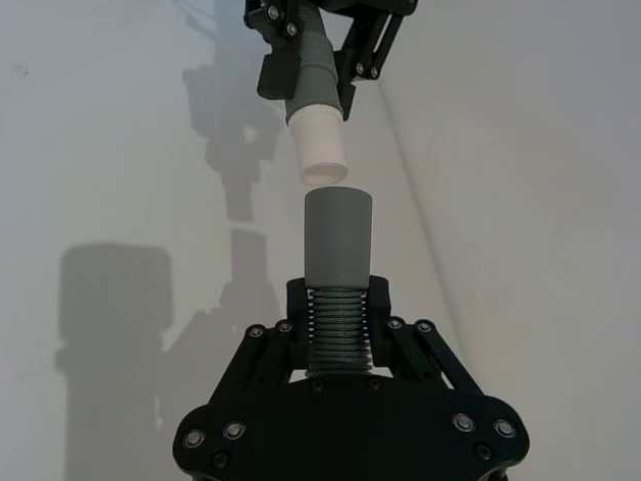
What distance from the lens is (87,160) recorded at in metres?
0.252

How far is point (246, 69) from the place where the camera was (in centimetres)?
38.2

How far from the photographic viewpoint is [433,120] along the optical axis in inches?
22.65

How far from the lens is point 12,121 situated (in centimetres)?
23.4

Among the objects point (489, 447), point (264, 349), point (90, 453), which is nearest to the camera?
point (489, 447)

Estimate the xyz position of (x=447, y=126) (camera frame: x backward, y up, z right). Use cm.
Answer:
(-55.6, 15.9, 17.8)

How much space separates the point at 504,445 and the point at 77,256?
0.224m

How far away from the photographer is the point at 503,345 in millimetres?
451

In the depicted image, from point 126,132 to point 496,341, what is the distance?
429 millimetres

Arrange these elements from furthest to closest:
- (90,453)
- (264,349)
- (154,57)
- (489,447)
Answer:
1. (154,57)
2. (90,453)
3. (264,349)
4. (489,447)

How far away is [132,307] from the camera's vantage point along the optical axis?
229mm

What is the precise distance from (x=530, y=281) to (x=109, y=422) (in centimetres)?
41.8

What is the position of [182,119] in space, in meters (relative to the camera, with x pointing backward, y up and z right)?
(-0.311, 0.094, -0.107)

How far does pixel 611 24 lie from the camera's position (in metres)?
0.421

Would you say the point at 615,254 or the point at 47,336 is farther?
the point at 615,254

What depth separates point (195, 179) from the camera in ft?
0.961

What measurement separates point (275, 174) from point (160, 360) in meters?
0.179

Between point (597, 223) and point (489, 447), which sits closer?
point (489, 447)

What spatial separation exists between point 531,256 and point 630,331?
115 mm

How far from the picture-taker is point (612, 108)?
0.405 m

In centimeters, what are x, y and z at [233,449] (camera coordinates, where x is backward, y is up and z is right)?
(-9.9, -5.2, -2.2)

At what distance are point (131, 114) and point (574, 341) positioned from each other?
45.0cm

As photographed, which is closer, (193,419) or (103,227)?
(193,419)
